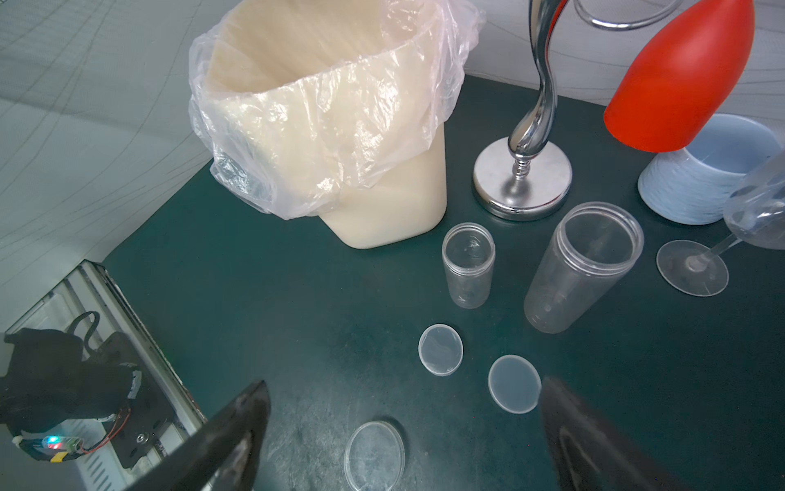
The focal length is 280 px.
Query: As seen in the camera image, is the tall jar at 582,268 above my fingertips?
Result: Yes.
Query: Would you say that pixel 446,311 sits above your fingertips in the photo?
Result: Yes.
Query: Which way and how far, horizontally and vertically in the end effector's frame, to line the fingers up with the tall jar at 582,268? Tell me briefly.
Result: You'd move 0.137 metres to the right and 0.026 metres down.
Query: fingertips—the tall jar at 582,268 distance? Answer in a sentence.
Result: Distance from the claw tips to the tall jar at 582,268 is estimated at 0.183 metres.
